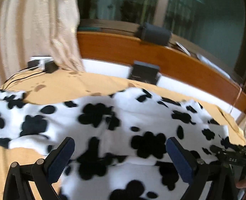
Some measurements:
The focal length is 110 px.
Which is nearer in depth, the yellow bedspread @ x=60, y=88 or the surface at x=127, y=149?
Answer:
The surface at x=127, y=149
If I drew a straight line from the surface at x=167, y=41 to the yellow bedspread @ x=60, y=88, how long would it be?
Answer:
About 0.388 meters
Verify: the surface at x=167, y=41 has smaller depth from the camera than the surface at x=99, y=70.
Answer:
Yes
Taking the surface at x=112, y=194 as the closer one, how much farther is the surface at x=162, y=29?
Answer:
About 0.179 meters
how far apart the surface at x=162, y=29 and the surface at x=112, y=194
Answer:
About 0.438 meters
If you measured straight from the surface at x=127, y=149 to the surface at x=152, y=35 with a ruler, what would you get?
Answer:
About 0.336 meters
